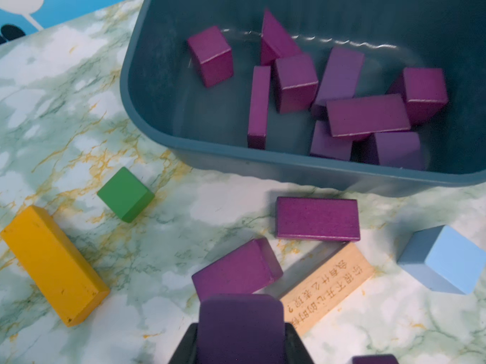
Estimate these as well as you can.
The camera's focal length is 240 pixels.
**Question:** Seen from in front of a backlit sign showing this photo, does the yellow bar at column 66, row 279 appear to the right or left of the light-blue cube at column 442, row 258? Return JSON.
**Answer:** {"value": "left"}

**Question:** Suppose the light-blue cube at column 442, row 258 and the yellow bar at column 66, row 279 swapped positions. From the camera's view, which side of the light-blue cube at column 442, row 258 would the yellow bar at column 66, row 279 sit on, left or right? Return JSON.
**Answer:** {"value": "right"}

